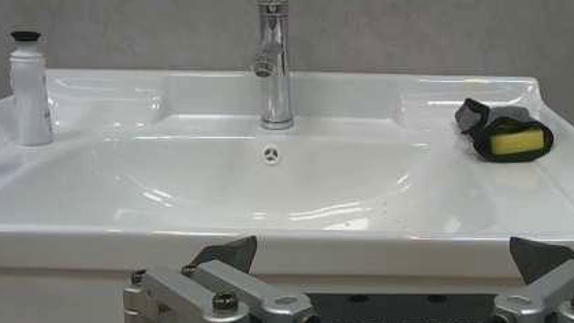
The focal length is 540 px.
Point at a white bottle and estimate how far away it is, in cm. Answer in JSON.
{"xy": [26, 59], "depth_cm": 67.0}
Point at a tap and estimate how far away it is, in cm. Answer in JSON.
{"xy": [272, 58], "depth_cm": 69.2}
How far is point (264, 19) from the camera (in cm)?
74.0
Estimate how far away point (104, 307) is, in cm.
44.8
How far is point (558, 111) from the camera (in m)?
0.88
